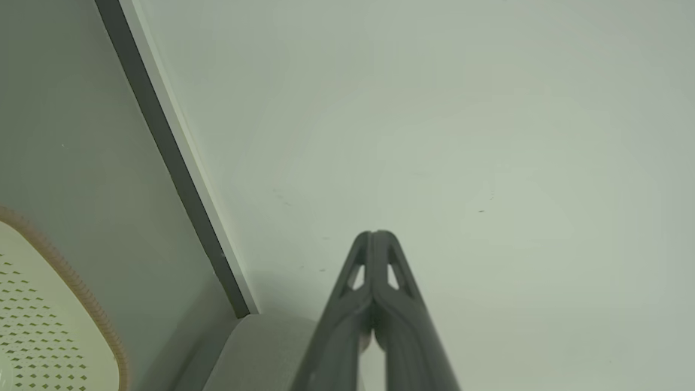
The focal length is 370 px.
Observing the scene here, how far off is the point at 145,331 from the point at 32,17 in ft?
1.564

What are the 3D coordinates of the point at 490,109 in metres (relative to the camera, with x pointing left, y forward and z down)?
(-0.218, 0.550, -0.131)

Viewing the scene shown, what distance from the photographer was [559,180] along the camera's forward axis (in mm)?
571

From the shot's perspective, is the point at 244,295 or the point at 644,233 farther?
the point at 244,295

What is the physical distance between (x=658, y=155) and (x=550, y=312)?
35.3 cm

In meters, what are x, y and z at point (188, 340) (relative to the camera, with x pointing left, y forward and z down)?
(0.317, 0.715, 0.290)

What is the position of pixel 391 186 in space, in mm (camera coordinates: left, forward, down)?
(-81, 655, -15)

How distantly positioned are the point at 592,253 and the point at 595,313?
161 mm

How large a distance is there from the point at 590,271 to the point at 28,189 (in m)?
0.871

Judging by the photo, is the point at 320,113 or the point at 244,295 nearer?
the point at 320,113

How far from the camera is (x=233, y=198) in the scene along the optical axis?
0.700m

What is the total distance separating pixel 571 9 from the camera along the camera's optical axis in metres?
0.472

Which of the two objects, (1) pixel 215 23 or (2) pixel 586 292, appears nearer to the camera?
(1) pixel 215 23

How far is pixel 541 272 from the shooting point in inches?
25.87

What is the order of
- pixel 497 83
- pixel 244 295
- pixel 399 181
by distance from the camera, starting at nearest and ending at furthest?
pixel 497 83
pixel 399 181
pixel 244 295

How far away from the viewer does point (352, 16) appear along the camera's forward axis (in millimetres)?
541

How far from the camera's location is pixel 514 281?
67.1 cm

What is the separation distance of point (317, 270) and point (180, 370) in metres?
0.330

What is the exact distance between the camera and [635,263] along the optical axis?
61.8 centimetres

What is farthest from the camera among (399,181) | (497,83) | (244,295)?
(244,295)

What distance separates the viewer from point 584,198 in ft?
1.893

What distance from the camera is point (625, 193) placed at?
1.849 feet

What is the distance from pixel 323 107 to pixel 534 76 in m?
0.319
